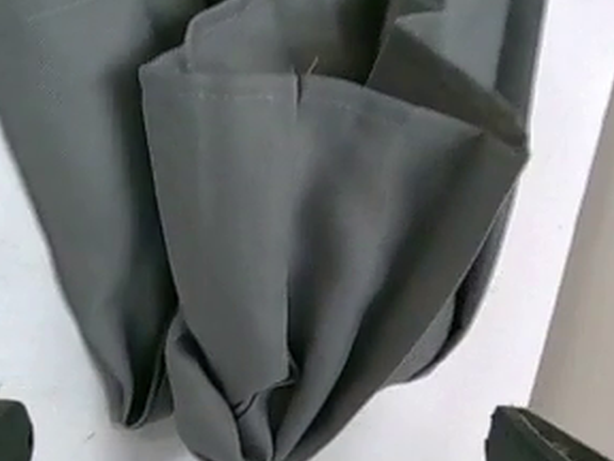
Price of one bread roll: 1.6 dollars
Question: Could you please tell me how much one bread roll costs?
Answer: 1.6 dollars

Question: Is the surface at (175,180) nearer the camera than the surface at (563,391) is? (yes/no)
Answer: yes

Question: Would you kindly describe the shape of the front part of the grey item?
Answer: It fans out wide at the top and narrows toward the bottom.

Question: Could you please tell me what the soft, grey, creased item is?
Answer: A piece of folded fabric

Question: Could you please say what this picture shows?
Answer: A bunched-up piece of grey fabric lies on a white surface, with dark gripper tips showing at the lower corners.

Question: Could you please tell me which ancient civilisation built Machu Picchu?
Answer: Machu Picchu was built by the Inca civilisation.

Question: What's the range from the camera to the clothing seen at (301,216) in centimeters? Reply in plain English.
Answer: The depth of the clothing seen at (301,216) is 28.4 centimetres.

